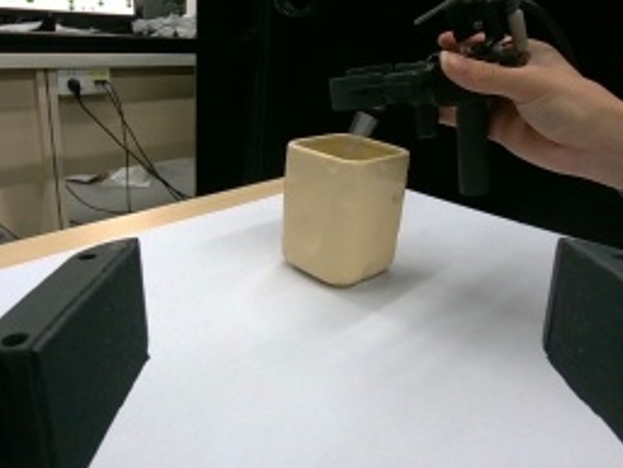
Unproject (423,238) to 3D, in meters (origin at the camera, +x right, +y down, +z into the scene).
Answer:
(0.118, 0.005, 0.561)

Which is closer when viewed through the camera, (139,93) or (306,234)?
(306,234)

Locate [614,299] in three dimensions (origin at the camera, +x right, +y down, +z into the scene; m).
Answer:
(0.049, 0.011, 0.086)

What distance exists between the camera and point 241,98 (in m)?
1.537

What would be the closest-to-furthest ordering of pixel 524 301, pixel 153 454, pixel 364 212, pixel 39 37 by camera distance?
pixel 153 454 < pixel 364 212 < pixel 524 301 < pixel 39 37

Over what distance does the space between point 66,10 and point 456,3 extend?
1803 mm

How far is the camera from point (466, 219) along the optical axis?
63.6 cm

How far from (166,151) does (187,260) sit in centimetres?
148.1

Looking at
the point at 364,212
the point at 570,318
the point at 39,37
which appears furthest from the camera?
the point at 39,37

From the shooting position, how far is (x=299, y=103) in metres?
1.493

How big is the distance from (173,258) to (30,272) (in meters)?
0.115

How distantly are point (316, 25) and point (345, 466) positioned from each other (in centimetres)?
131.3

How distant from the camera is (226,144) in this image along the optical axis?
157.3 centimetres

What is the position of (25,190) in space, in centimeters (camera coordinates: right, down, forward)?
(-98.4, -15.0, 178.0)

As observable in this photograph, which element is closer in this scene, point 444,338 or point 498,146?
point 444,338

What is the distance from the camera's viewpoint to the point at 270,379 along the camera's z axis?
322 mm

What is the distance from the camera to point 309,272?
0.447 meters

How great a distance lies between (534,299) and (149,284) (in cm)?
32.3

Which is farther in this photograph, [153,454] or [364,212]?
[364,212]

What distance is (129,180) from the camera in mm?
1820

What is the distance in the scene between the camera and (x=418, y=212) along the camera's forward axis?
0.640 metres

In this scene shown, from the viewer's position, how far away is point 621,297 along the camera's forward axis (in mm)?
84

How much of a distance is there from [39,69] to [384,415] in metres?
1.566
